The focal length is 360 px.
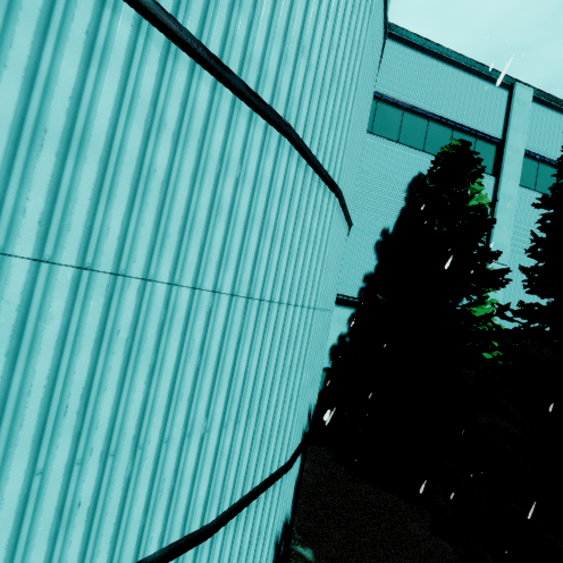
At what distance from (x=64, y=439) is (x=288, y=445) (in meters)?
2.75

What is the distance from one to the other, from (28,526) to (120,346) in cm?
88

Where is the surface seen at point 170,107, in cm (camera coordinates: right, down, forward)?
(-62, -97, 194)

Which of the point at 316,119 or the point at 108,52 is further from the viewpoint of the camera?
the point at 316,119

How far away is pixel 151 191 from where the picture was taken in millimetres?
1917

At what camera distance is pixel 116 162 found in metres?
1.73

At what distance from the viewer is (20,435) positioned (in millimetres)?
1558

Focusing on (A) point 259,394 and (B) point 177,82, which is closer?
(B) point 177,82

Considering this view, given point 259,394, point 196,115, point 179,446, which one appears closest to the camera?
point 196,115

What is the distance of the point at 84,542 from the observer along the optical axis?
1.90 metres

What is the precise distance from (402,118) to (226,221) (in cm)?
1357

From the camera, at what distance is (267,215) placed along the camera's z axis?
9.17 ft

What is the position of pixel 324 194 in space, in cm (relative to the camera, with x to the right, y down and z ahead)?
(43, -91, 380)

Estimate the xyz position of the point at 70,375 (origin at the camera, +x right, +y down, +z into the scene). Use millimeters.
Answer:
(-1021, 450, 1703)

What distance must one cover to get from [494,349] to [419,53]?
11.2 m

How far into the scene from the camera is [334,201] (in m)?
4.12

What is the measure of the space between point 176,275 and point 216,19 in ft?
5.15

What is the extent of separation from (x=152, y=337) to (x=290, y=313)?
1639mm

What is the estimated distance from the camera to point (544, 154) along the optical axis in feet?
52.6

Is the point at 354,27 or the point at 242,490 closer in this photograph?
the point at 242,490

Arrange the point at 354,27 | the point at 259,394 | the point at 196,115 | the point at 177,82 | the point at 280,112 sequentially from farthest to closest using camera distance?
the point at 354,27, the point at 259,394, the point at 280,112, the point at 196,115, the point at 177,82

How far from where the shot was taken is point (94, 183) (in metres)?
1.65

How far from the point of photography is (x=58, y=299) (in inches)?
62.9
